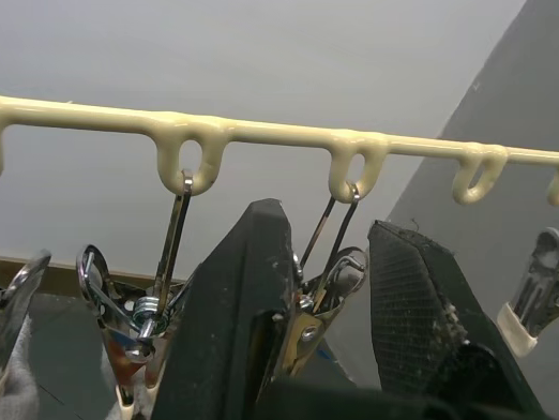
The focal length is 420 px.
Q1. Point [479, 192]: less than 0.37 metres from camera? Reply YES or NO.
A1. YES.

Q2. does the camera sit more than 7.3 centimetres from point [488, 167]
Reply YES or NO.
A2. YES.

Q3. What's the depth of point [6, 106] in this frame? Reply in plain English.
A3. Point [6, 106] sits 10.3 centimetres from the camera.

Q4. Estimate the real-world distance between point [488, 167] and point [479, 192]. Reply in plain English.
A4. The distance separating point [488, 167] and point [479, 192] is roughly 1.2 centimetres.

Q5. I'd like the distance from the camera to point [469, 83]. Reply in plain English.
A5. The distance between the lens and point [469, 83] is 85.5 centimetres.

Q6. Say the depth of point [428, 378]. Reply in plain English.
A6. Relative to the camera, point [428, 378] sits at a depth of 6.7 centimetres.

